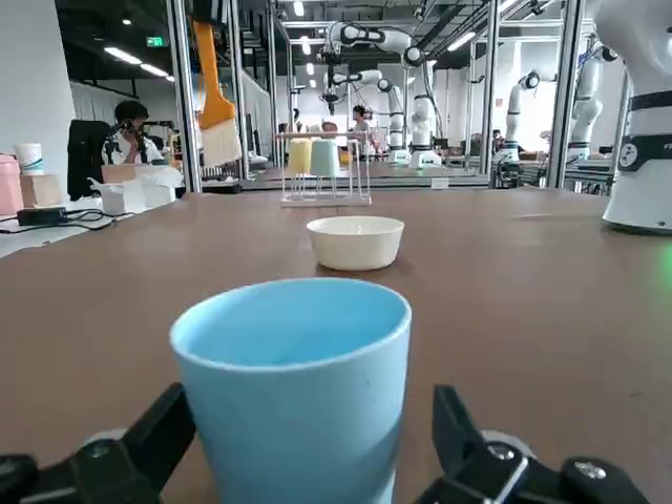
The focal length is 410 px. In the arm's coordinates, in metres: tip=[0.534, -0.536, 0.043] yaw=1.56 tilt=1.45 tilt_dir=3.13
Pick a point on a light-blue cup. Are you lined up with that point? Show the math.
Light-blue cup: at (286, 414)
Going straight down, the gripper lands at: (321, 492)
Gap right in the picture ~ -0.002 m
Gap up in the picture ~ -0.050 m (as if seen from straight overhead; perspective puts the point's pixel above the landing spot)
Picture right, in the arm's axes = (cos(yaw), sin(yaw)) = (cos(1.56), sin(1.56)) = (0.011, 1.000)
Picture up, in the arm's axes = (-sin(yaw), cos(yaw)) = (-1.000, 0.011)
Move = gap right * picture right + gap up * picture up = -0.002 * (0.011, 1.000) + (-0.050) * (-1.000, 0.011) = (0.050, -0.003) m
Target = tip + move = (0.534, -0.536) + (0.050, -0.003) = (0.584, -0.539) m
Length of the move = sqrt(0.050**2 + (-0.003)**2) = 0.050 m
Lined up (within 0.02 m)? 0.050 >= 0.02, so no
